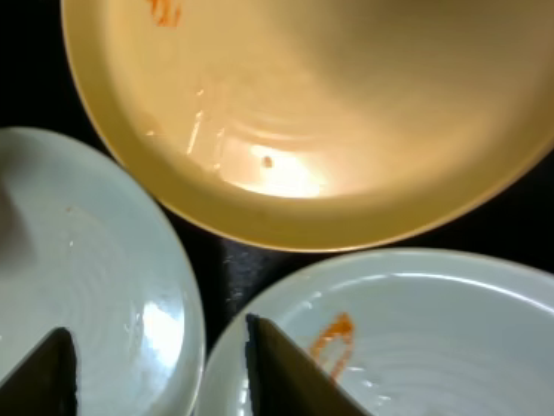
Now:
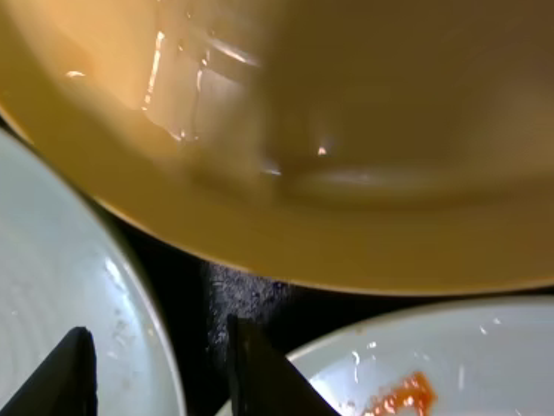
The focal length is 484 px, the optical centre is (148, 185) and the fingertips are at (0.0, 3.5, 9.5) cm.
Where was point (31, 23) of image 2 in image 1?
[130, 102]
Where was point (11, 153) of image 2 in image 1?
[110, 175]
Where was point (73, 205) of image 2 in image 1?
[148, 208]
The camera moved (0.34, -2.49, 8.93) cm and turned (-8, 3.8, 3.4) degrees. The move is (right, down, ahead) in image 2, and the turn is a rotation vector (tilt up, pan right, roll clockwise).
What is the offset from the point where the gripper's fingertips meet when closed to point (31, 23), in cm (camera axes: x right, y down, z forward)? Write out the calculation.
Same point in image 1: (130, 102)
Lens distortion: small
With the camera's turn undone = (130, 102) rotated by (8, -3.8, -3.4) degrees = (89, 32)
Parallax in x = 89 - 31 = 58 px
Pixels from centre = 89 - 148 = -59 px
Depth = (focal length × move right - pixels from centre × move ahead) / parallax = (484 × 0.34 - (-59) × 8.93) / 58 = (164.56 - (-526.87)) / 58 = 691.43 / 58 = 11.9 cm
Right of the camera = (x - centre x) × depth / focal length = (31 - 148) × 11.9 / 484 = -2.9 cm
Down from the camera = (y - centre y) × depth / focal length = (23 - 185) × 11.9 / 484 = -4.0 cm
From the fingertips = (right, down, depth) - fingertips = (-2.9, -4.0, 11.9) - (0.0, 3.5, 9.5) = (-2.9, -7.5, 2.4) cm
Between the fingers? no
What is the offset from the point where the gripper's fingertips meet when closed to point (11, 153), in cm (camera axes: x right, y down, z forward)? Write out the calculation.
Same point in image 1: (110, 175)
Lens distortion: small
With the camera's turn undone = (110, 175) rotated by (8, -3.8, -3.4) degrees = (74, 110)
Parallax in x = 74 - 11 = 63 px
Pixels from centre = 74 - 148 = -74 px
Depth = (focal length × move right - pixels from centre × move ahead) / parallax = (484 × 0.34 - (-74) × 8.93) / 63 = (164.56 - (-660.82)) / 63 = 825.38 / 63 = 13.1 cm
Right of the camera = (x - centre x) × depth / focal length = (11 - 148) × 13.1 / 484 = -3.7 cm
Down from the camera = (y - centre y) × depth / focal length = (153 - 185) × 13.1 / 484 = -0.9 cm
From the fingertips = (right, down, depth) - fingertips = (-3.7, -0.9, 13.1) - (0.0, 3.5, 9.5) = (-3.7, -4.4, 3.6) cm
Between the fingers? no
